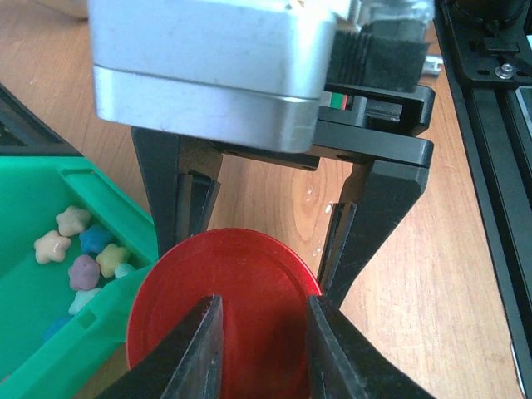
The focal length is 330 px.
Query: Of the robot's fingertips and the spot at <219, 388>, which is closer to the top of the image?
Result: The robot's fingertips are closer to the top edge than the spot at <219, 388>.
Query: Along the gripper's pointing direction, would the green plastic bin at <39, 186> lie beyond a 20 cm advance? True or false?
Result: false
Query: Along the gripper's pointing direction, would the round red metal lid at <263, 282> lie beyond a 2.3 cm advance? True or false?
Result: false
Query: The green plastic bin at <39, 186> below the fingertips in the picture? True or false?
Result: False.
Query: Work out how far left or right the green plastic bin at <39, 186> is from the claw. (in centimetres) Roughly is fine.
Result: Best guess: 15 cm left.
